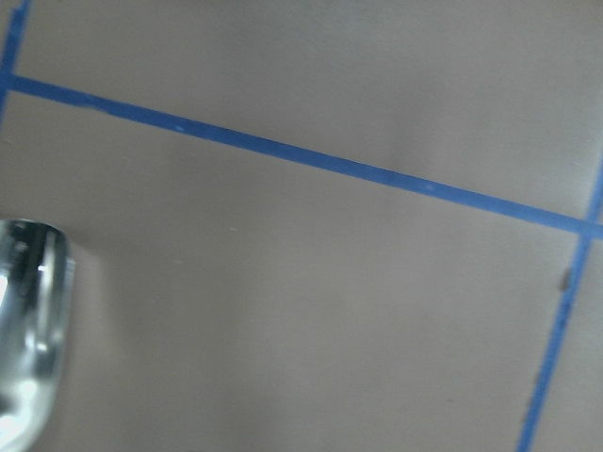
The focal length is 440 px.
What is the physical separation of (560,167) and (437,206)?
0.302 ft

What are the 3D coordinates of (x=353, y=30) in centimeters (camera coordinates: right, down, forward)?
(3.4, -12.8, 28.7)

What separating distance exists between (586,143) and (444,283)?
0.141 m

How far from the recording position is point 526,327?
308 mm

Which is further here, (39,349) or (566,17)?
(566,17)

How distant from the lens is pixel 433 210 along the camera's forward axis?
0.298 metres

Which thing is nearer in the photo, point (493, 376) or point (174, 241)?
point (174, 241)

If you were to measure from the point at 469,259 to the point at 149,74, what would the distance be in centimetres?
24.6

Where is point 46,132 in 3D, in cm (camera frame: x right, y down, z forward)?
(-16.2, -5.8, 27.5)

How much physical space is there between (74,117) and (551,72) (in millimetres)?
319

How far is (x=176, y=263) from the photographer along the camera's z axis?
0.938ft

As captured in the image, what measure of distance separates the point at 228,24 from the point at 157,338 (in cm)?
21.0

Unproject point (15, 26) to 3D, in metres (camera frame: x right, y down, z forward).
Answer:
(-0.179, -0.124, 0.270)

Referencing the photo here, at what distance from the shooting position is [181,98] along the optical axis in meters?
0.281

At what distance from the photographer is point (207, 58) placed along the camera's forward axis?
28.1 centimetres

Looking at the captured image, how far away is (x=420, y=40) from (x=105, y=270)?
257 mm

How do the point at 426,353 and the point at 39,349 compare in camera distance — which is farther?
the point at 426,353

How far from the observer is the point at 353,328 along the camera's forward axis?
0.298 metres

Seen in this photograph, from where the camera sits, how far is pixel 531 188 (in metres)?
0.303

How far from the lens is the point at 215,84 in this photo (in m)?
0.282

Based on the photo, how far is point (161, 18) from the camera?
277 millimetres
